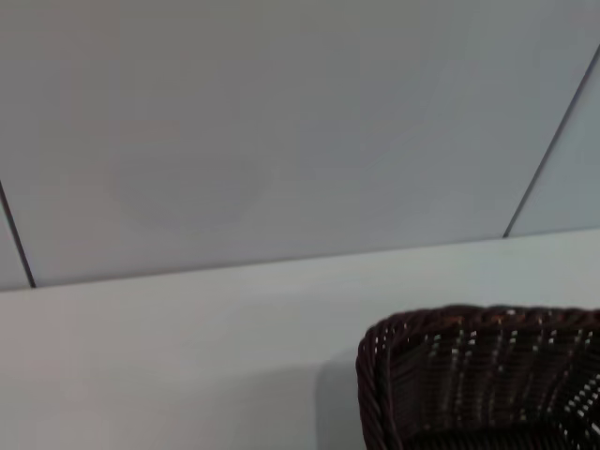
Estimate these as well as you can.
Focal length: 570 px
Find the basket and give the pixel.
(x=468, y=376)

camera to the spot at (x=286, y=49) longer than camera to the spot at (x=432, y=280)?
No.

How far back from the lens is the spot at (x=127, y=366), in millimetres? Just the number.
422

